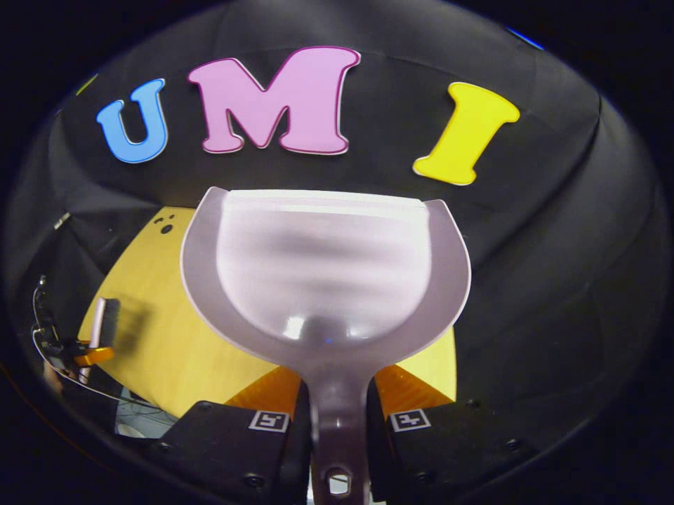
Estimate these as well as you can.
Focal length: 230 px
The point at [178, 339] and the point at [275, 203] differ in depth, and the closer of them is the point at [275, 203].
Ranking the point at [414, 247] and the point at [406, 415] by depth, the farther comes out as the point at [414, 247].
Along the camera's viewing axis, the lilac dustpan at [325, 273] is 0.157 metres out.
